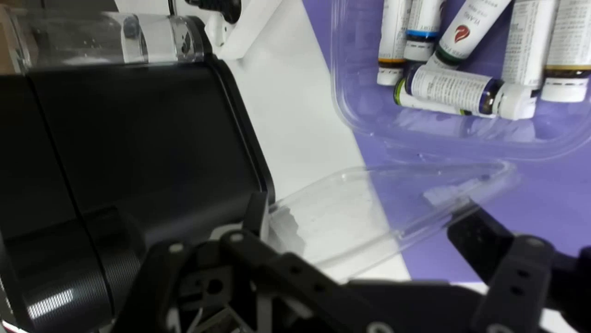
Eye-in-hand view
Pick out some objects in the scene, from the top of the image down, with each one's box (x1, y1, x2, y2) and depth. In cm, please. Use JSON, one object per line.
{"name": "clear plastic container", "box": [331, 0, 591, 160], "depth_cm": 23.5}
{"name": "small white labeled bottle", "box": [541, 0, 591, 103], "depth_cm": 20.2}
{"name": "small white labeled bottle", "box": [377, 0, 411, 86], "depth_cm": 29.3}
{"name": "small white labeled bottle", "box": [404, 0, 446, 63], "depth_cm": 26.0}
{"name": "small white labeled bottle", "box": [427, 0, 511, 69], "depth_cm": 22.9}
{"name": "purple sheet", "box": [302, 0, 591, 281], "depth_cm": 25.1}
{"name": "small white labeled bottle", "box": [501, 0, 558, 96], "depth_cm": 20.2}
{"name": "clear plastic container", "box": [0, 6, 204, 73], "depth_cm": 37.0}
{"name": "black coffee machine", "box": [0, 18, 274, 333], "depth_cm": 38.4}
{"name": "small white labeled bottle", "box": [405, 65, 533, 120], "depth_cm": 23.6}
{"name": "small white labeled bottle", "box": [394, 78, 496, 118], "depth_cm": 29.7}

